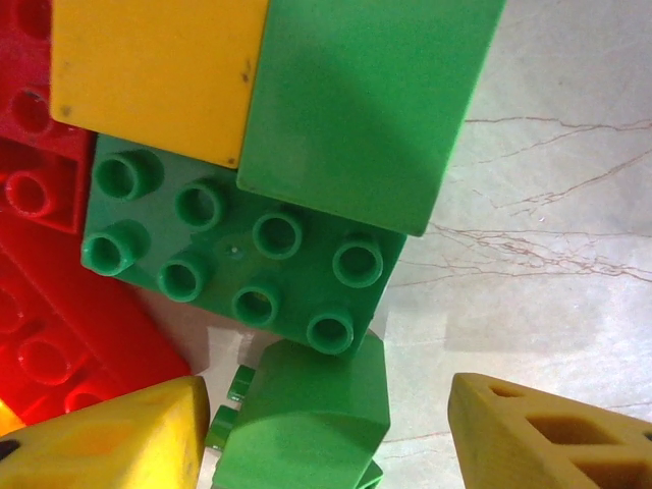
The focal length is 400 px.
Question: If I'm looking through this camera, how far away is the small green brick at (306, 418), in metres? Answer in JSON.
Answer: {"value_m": 0.075}

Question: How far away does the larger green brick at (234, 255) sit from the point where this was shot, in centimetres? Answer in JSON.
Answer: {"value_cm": 8.1}

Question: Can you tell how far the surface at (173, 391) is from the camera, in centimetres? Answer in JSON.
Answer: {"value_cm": 8.0}

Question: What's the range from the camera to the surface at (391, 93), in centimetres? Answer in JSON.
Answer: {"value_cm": 5.8}

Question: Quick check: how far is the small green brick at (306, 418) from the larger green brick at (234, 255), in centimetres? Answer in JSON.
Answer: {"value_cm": 3.4}

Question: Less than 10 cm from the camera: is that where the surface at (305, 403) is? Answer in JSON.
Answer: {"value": true}

